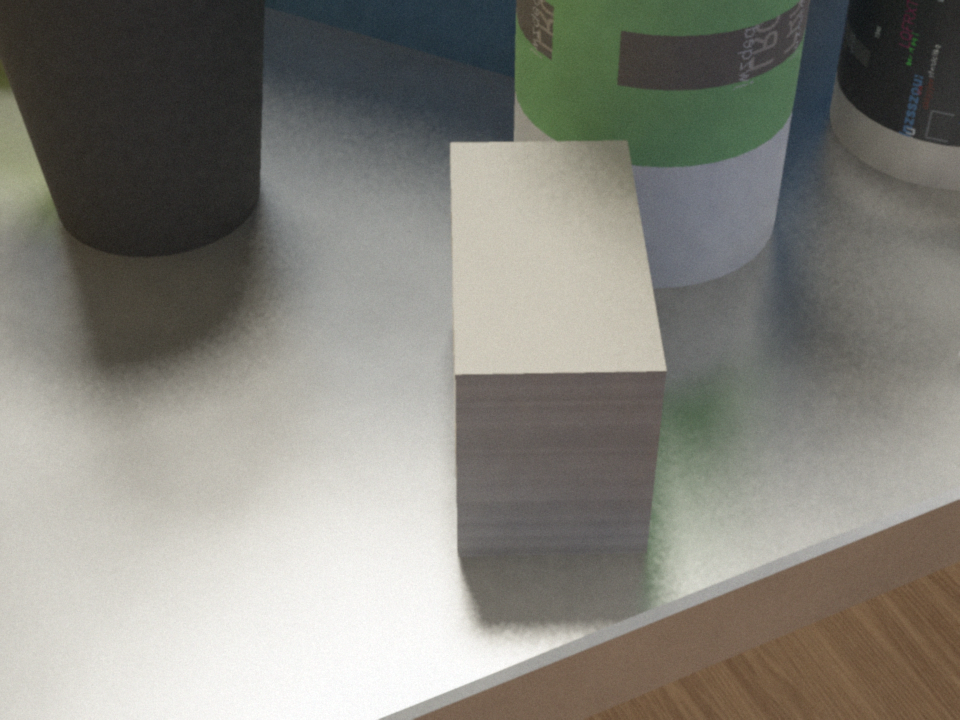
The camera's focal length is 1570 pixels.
> Out of the block at pixel <552, 350> and the point at <559, 69>, which one is the farther away?
(A) the point at <559, 69>
(B) the block at pixel <552, 350>
A
> Out of the point at <601, 464> and the point at <247, 270>, which one is the farther away?
(A) the point at <601, 464>
(B) the point at <247, 270>
B
> Out of the point at <562, 319> and the point at <909, 654>, which one is the farther away?
(A) the point at <909, 654>
(B) the point at <562, 319>
A
> From the camera, how far is the point at <433, 486>?
(A) 37.4 centimetres
(B) 55.3 centimetres
A
> I want to know how far the point at <31, 590> is from the camera.
(A) 15.8 centimetres
(B) 23.5 centimetres
(C) 35.0 centimetres
C
> In three-dimensional space, how far apart are the block at pixel <552, 350> and the point at <562, 319>?
(A) 2.2 centimetres
(B) 1.0 centimetres
B
